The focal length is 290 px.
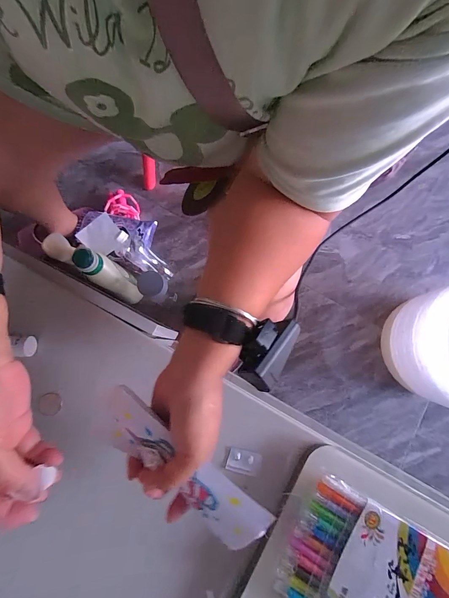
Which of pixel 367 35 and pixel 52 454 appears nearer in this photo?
pixel 367 35

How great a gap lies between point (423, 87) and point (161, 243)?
67.6 cm

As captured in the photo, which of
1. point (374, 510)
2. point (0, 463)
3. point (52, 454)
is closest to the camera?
point (0, 463)

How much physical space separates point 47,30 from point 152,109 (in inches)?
3.11

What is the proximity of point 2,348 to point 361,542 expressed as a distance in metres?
0.367

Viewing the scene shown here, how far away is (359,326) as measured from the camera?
0.748m

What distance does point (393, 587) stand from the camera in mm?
276

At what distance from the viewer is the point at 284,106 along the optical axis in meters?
0.211

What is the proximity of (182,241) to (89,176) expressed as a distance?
0.303 m

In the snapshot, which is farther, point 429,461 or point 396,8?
point 429,461

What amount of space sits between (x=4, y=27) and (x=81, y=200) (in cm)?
62.2

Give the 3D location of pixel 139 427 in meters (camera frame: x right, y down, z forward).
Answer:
(-0.072, 0.109, 0.249)

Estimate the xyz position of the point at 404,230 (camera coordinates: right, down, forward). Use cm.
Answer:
(48.5, -18.5, 78.9)

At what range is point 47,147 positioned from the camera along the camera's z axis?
40.3 cm

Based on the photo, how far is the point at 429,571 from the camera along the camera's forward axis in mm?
279

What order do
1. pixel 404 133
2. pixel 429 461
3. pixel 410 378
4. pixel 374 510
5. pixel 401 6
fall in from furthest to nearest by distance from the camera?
pixel 429 461 > pixel 410 378 > pixel 374 510 > pixel 404 133 > pixel 401 6

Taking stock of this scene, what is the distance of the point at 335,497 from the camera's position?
0.292 meters

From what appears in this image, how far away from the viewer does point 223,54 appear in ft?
0.562

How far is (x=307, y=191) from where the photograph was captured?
242 millimetres

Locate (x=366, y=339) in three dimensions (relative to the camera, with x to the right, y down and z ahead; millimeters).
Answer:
(363, 104, 744)

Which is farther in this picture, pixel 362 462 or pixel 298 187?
pixel 362 462

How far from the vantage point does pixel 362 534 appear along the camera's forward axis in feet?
0.932

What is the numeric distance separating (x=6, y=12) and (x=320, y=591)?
0.513 metres
